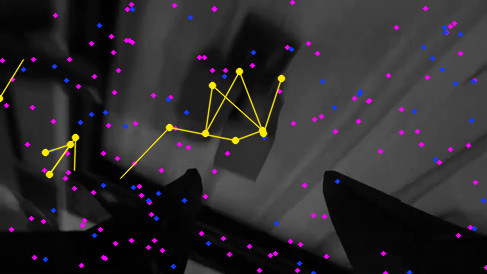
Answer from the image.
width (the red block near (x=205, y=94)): 31 mm.
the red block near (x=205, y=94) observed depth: 134 mm.
